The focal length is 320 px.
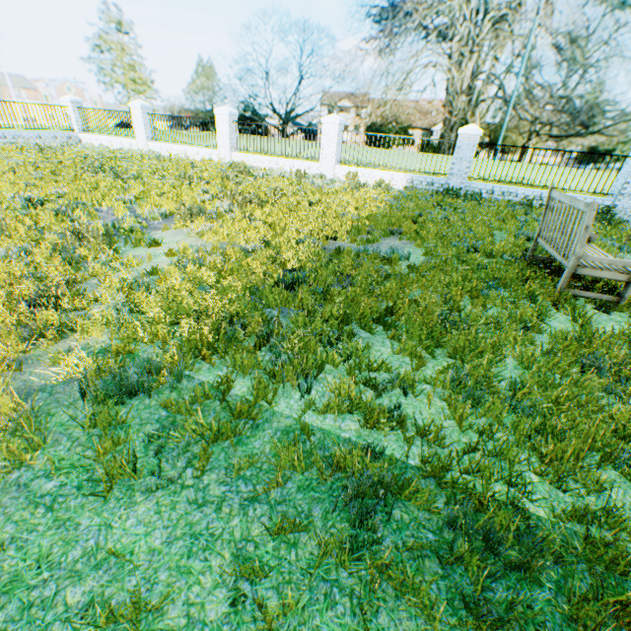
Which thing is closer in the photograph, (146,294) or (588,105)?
(146,294)

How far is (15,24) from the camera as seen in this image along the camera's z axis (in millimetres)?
39500

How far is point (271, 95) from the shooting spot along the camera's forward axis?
2135 inches

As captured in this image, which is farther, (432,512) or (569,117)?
(569,117)

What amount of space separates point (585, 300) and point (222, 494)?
5.77 metres

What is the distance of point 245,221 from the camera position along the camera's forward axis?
6609 mm

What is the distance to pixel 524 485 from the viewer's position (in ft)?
6.75

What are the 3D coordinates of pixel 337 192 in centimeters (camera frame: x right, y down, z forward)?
(78, -429, 1102)

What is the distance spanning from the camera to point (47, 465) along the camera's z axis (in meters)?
2.01

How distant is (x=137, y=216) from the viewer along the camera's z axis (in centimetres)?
700

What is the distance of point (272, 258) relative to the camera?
16.6ft

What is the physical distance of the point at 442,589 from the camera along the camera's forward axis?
1.62 meters

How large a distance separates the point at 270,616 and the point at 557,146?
72023 millimetres

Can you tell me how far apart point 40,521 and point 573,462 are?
3.40m

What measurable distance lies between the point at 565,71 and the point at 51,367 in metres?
71.6

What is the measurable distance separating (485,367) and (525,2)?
68.0 meters

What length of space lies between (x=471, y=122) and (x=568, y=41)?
14732 millimetres

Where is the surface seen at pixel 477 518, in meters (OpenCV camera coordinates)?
(1.00, 1.24, 1.94)

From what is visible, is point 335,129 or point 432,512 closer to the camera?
point 432,512

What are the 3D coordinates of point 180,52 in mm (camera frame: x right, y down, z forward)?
(-20488, -40001, 48031)

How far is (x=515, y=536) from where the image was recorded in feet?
6.10

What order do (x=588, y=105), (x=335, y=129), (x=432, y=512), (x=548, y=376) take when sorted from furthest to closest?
(x=588, y=105), (x=335, y=129), (x=548, y=376), (x=432, y=512)

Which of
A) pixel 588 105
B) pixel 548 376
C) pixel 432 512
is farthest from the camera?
pixel 588 105
